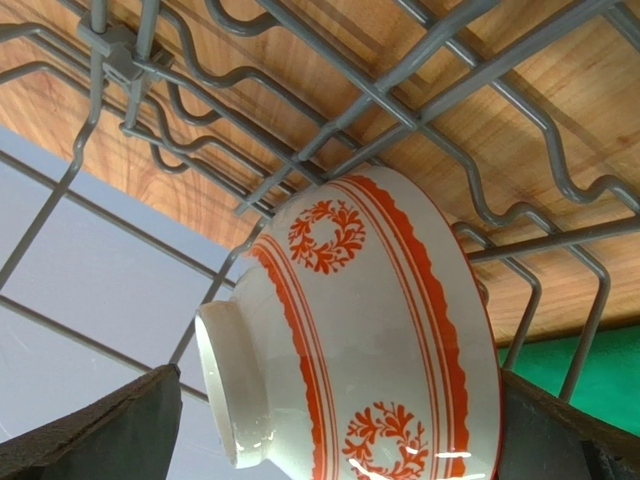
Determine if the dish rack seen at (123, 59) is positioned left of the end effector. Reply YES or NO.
YES.
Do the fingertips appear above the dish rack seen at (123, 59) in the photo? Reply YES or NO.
NO.
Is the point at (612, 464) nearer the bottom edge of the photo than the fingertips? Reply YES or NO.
YES.
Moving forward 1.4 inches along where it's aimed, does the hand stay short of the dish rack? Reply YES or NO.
YES.
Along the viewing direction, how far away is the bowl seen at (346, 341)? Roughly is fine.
Roughly 5 inches.
